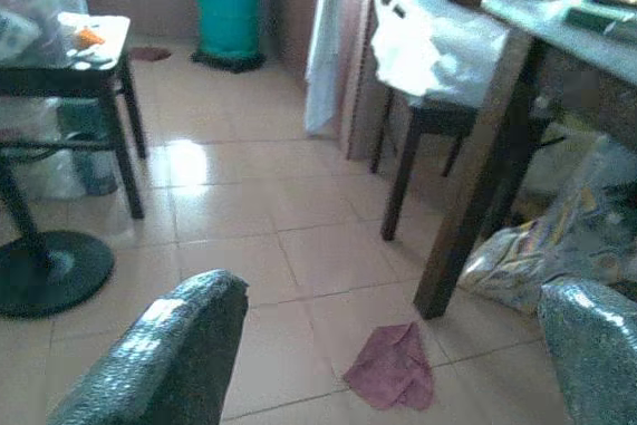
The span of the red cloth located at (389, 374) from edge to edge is 21 cm.
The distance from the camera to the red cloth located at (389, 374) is 104 cm.
